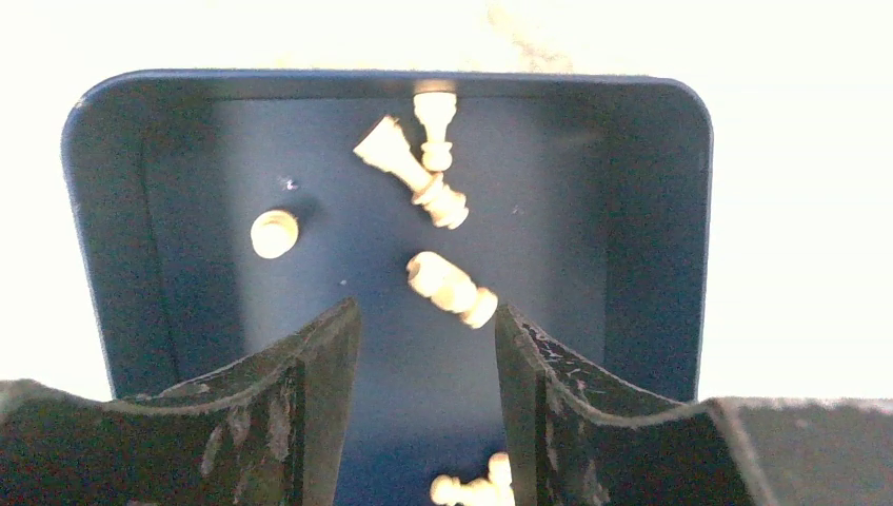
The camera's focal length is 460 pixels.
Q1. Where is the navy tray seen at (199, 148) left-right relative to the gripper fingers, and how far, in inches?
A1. 3.1 inches left.

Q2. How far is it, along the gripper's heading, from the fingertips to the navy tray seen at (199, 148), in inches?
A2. 1.8 inches.

